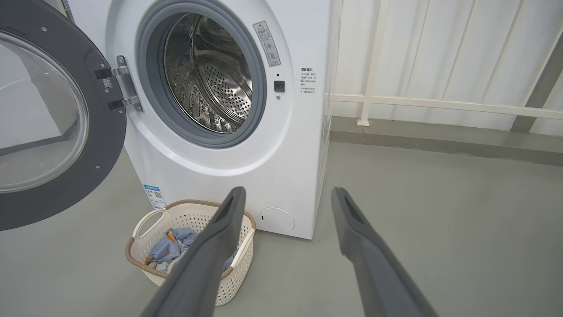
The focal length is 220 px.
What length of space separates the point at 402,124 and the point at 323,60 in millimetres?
1030

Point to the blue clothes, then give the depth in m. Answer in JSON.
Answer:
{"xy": [169, 251], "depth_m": 0.532}

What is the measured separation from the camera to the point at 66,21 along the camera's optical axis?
15.30 inches

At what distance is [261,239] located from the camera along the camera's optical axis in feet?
2.15

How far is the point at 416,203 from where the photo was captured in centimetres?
77.7

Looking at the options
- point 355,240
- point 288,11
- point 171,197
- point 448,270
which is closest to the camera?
point 355,240

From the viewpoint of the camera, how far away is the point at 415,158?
1047 millimetres

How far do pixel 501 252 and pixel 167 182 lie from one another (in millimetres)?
993

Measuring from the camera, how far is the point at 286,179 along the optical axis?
0.53 metres

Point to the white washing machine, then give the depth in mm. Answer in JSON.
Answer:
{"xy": [290, 176], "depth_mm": 524}

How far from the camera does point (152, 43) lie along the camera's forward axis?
1.561 feet

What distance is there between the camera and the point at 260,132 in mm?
506

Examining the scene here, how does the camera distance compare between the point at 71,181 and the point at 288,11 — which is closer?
the point at 288,11

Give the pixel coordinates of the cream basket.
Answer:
(150, 220)

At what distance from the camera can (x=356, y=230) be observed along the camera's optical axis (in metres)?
0.08

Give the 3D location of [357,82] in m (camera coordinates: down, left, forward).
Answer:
(-0.407, -0.414, 1.173)

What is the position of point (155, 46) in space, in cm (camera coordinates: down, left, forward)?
(-25.4, 28.5, 48.6)

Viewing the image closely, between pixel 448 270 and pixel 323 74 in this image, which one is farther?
pixel 448 270

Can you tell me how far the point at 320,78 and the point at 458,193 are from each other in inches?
30.98

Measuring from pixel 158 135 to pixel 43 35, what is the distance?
0.960 feet
